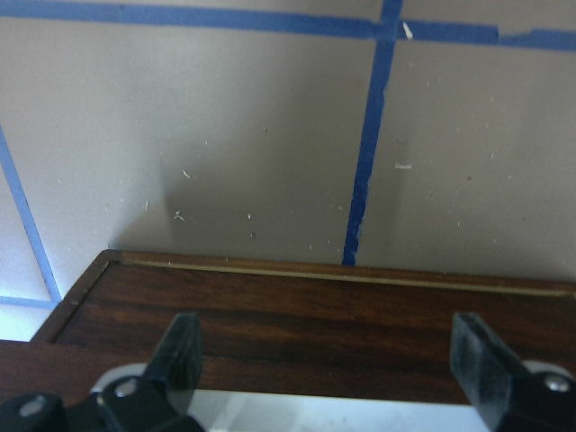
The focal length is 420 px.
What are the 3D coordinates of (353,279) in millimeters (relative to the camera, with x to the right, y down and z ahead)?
(40, 45, 291)

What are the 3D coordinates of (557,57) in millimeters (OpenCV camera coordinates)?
(134, -80, 213)

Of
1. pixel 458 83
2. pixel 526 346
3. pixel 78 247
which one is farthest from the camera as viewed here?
pixel 78 247

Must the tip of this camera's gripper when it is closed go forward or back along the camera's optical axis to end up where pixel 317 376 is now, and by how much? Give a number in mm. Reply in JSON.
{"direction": "forward", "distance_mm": 25}

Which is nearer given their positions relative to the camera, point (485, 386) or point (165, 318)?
point (485, 386)

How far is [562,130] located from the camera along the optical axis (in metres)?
0.234

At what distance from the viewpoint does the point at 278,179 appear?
269mm

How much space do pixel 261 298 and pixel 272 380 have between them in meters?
0.096

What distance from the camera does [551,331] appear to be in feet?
0.843

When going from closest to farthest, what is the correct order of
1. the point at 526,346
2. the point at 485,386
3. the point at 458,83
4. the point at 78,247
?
the point at 485,386 < the point at 458,83 < the point at 526,346 < the point at 78,247

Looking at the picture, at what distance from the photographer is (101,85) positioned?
24.7 centimetres

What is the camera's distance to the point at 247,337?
24.9cm

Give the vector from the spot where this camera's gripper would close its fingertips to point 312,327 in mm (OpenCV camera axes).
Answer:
(-1, 30, 98)

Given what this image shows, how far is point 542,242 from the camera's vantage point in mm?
276

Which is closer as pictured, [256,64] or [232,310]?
[256,64]

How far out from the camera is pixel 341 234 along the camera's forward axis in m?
0.288

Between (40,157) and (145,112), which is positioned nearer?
(145,112)

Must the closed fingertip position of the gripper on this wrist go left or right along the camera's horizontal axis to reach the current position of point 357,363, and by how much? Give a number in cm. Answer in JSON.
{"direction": "right", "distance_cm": 2.4}

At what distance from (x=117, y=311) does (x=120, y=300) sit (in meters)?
0.010

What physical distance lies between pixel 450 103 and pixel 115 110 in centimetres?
19.6

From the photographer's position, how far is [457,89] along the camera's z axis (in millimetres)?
228

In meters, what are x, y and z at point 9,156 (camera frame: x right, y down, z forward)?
(-0.192, -0.039, 0.281)

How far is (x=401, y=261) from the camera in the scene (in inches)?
11.66

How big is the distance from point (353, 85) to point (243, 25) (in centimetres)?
6.6

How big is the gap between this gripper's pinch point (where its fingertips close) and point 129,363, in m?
0.096

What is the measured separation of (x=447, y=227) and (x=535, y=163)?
6.4cm

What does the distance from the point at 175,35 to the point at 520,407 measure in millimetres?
226
